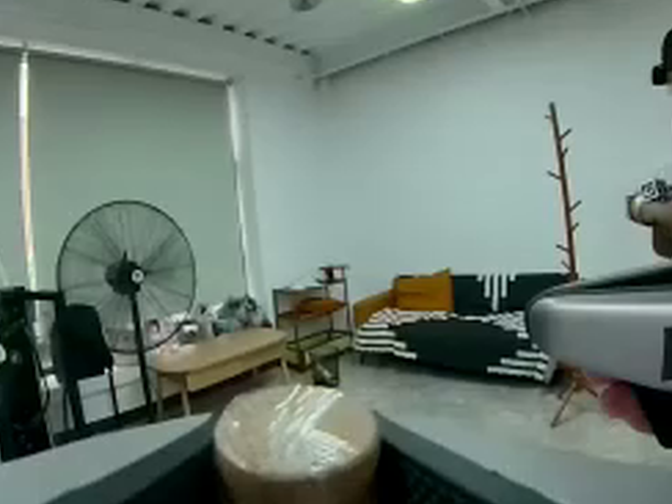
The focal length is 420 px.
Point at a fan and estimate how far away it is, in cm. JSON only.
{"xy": [128, 254], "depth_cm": 205.8}
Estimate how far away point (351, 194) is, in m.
3.950
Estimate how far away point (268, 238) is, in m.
3.543
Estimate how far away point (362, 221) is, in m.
3.883
